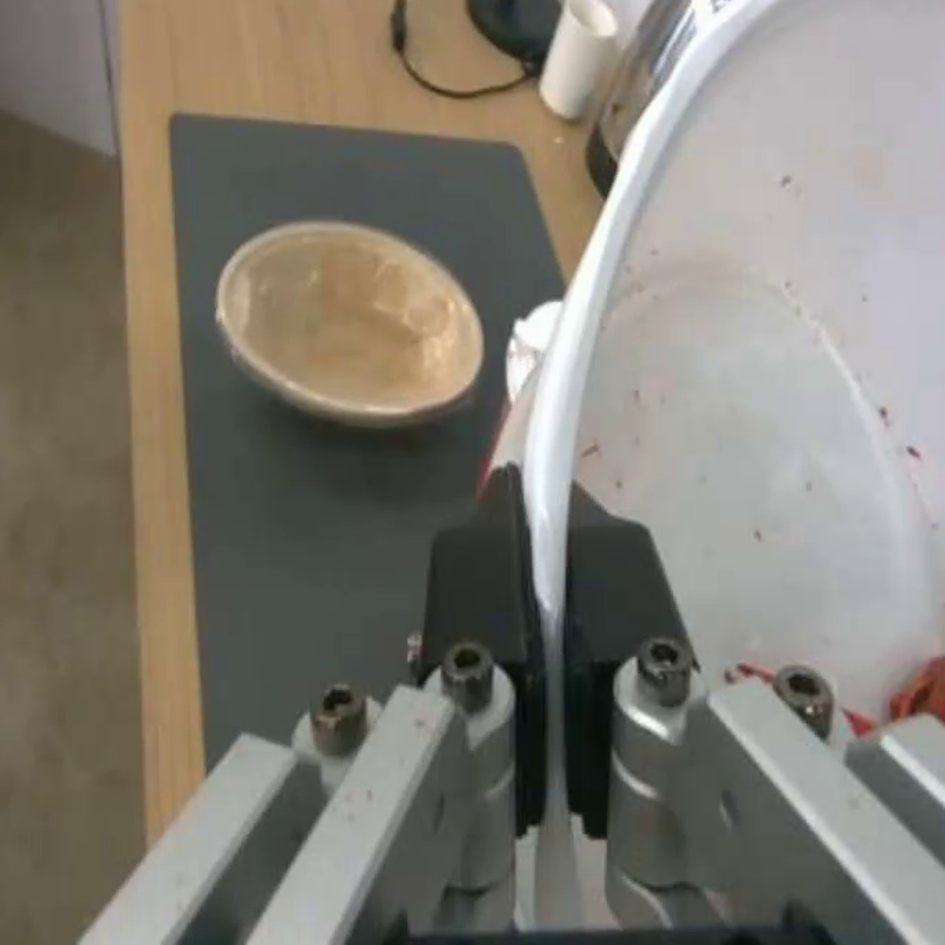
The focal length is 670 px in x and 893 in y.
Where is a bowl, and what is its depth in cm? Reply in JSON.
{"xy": [342, 316], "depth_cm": 60.7}
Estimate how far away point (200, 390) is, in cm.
55.6
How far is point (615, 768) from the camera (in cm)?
9.2
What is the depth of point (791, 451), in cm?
20.6
